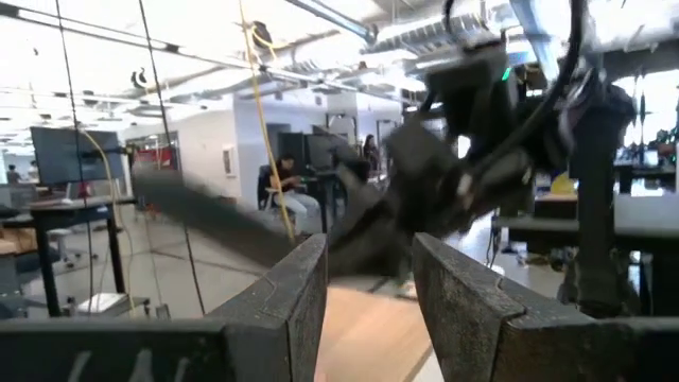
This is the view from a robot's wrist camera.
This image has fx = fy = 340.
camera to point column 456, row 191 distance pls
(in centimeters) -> approximately 24.3 centimeters
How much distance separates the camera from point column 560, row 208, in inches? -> approximately 35.4 inches
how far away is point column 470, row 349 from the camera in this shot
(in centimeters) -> approximately 6.9 centimeters
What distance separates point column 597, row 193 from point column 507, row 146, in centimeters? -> approximately 35.1 centimeters
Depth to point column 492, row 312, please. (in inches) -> approximately 2.4 inches
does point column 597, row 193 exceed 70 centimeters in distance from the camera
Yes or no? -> no
